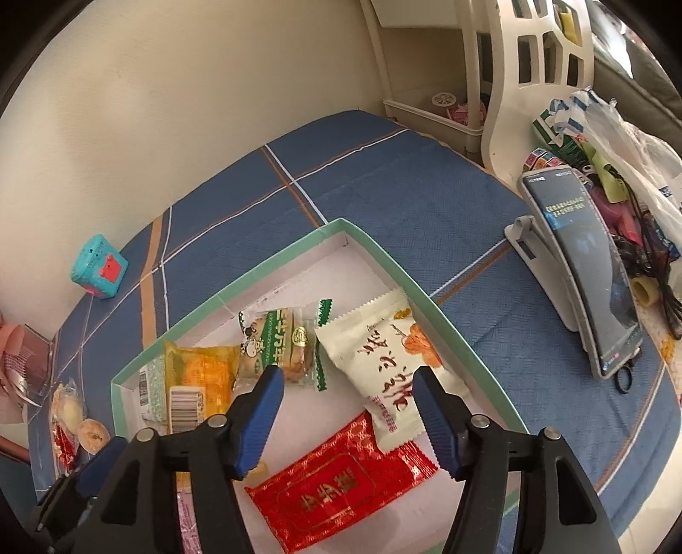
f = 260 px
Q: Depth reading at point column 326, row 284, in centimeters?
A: about 20.8 centimetres
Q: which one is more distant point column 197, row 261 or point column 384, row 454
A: point column 197, row 261
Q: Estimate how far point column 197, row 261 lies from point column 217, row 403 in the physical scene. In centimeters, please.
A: about 19.0 centimetres
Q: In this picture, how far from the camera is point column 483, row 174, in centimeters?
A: about 23.9 centimetres
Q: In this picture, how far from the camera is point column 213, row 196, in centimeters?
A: about 33.2 centimetres
